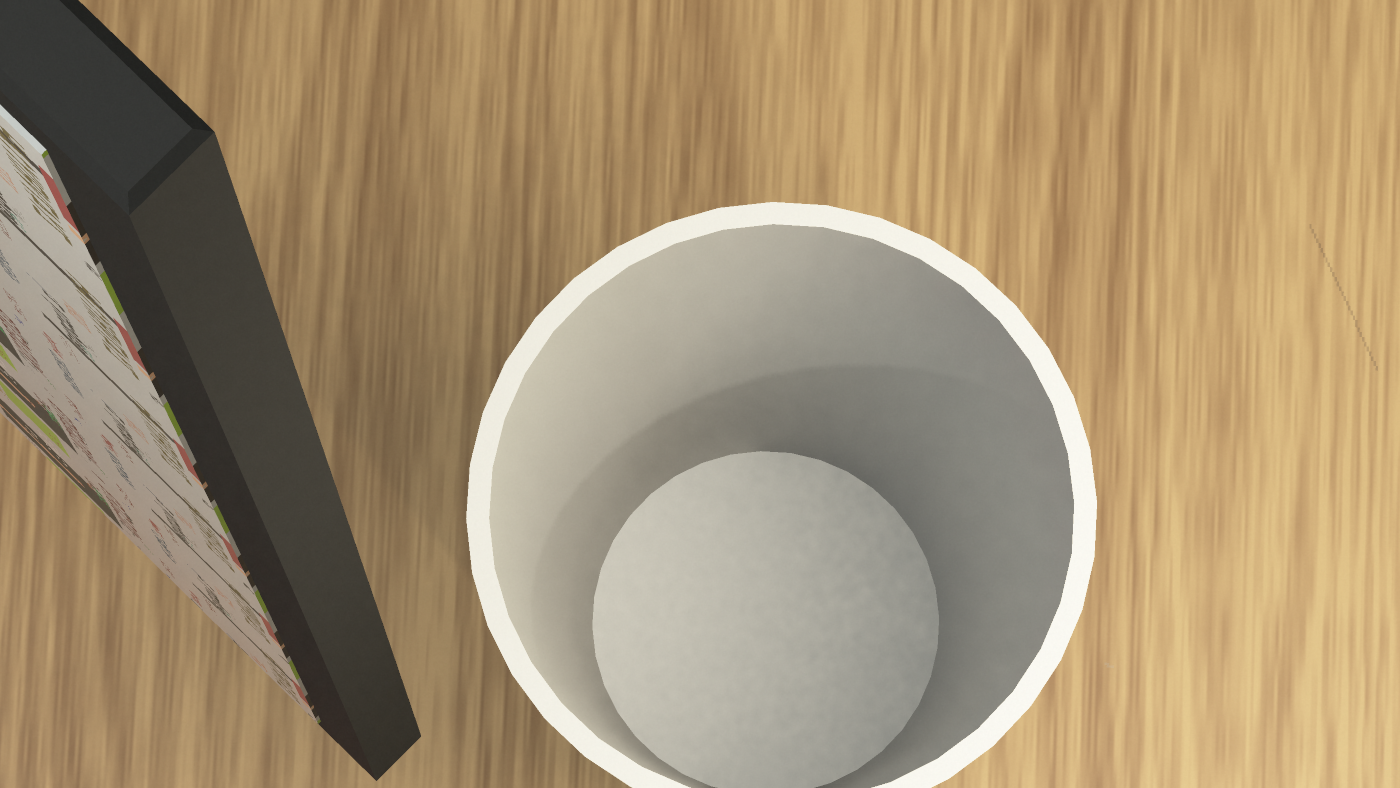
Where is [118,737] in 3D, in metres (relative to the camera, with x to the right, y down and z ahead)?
(-0.087, 0.052, 0.850)

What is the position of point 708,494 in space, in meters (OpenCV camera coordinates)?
(0.001, 0.015, 0.853)

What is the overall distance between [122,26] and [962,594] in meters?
0.158

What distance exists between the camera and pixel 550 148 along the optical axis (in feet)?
2.842

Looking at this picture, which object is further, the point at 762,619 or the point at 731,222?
the point at 762,619

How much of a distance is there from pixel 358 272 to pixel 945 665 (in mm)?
109

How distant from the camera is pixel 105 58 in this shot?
0.377 m

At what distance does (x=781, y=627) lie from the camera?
2.787ft

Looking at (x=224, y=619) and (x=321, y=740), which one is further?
(x=321, y=740)

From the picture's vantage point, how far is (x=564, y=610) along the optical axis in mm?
816

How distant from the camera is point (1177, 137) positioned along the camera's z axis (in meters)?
0.867

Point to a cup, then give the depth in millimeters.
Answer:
[781,506], 853 millimeters

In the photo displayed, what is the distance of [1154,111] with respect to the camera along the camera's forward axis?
86.8cm

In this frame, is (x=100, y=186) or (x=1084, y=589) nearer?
(x=100, y=186)

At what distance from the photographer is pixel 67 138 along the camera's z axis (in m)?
0.376

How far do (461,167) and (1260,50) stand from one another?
4.88 inches

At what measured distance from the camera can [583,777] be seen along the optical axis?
0.849m

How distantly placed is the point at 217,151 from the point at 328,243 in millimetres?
482
